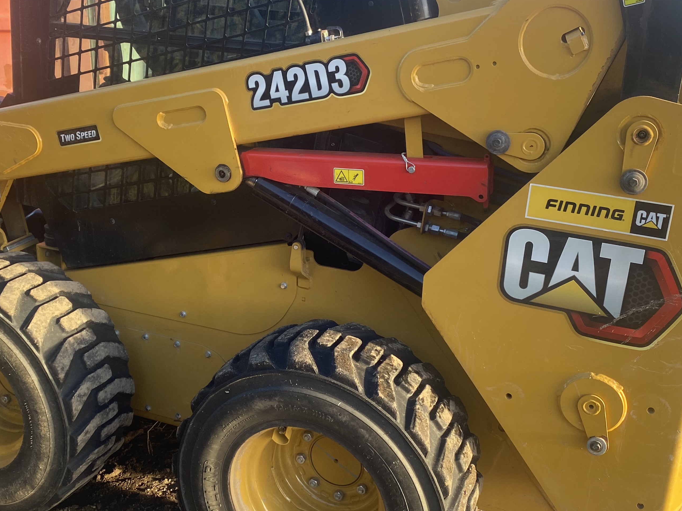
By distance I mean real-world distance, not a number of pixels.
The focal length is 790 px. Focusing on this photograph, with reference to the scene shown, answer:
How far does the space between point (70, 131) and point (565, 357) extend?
175cm

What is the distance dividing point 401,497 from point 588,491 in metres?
0.54

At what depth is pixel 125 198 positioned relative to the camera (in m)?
2.86

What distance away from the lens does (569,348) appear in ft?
7.06

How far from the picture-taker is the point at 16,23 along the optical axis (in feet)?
9.48

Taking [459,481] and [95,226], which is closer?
[459,481]

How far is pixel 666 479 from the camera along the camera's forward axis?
215cm

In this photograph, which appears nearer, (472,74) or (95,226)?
(472,74)

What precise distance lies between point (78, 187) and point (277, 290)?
884mm

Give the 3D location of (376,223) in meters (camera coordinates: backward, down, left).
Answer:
(-2.60, -0.10, -0.12)

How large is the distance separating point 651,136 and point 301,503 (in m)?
1.57

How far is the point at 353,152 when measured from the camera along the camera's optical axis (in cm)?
247

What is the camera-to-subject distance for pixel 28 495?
9.05ft

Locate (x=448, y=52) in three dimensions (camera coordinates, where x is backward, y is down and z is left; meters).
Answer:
(-2.16, -0.55, -0.29)

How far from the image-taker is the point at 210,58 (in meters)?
2.65

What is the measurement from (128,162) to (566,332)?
1618mm

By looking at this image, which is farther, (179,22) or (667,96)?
(179,22)

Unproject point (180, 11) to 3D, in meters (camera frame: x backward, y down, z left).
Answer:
(-2.64, -0.82, 0.54)

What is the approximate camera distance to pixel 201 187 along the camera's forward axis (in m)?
2.52

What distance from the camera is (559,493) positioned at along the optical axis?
7.52 feet

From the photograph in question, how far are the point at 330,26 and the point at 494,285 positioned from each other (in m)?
0.98
